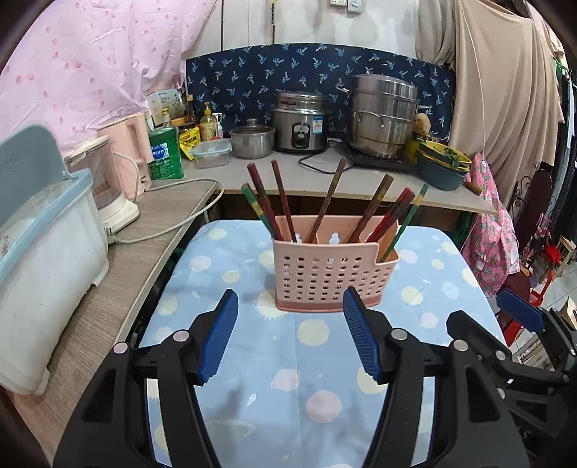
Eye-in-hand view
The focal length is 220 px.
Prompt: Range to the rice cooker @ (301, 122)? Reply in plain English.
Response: About 78.9 cm.

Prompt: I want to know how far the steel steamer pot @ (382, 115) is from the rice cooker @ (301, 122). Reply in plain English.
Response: Looks like 31.3 cm.

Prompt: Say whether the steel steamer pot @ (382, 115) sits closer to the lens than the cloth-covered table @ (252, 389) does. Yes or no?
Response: No

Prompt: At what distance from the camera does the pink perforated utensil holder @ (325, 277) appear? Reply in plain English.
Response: Somewhere near 30.4 cm.

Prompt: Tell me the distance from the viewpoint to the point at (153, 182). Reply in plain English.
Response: Depth: 62.9 cm.

